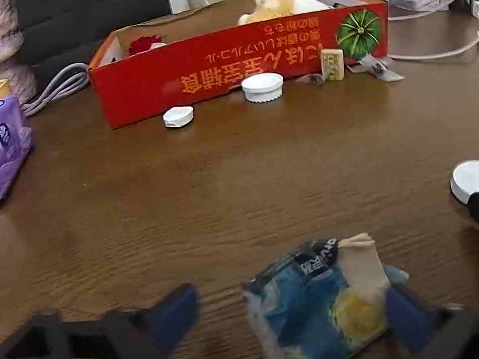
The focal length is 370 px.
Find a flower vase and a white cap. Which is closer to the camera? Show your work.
Flower vase: pixel (0, 33), depth ≈ 43.2 cm
White cap: pixel (265, 86), depth ≈ 35.2 cm
Compare the depths: 35.2 < 43.2
Closer: white cap
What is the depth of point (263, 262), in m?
0.20
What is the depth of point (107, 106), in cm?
34.1
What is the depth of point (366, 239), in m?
0.16
